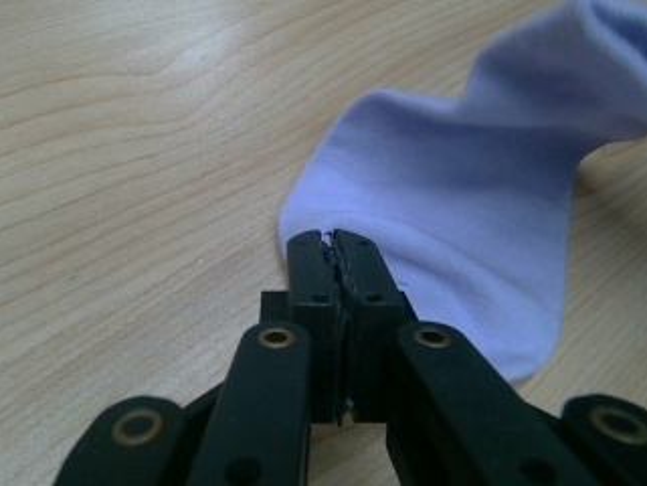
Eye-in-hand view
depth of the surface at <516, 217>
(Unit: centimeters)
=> 12.9 centimeters
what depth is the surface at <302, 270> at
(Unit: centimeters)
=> 8.7 centimeters
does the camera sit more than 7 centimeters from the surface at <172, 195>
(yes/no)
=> yes
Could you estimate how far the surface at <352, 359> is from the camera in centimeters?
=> 7.7 centimeters
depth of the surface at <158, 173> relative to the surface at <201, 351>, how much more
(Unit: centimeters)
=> 2.5 centimeters
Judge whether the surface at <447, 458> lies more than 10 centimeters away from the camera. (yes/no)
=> no
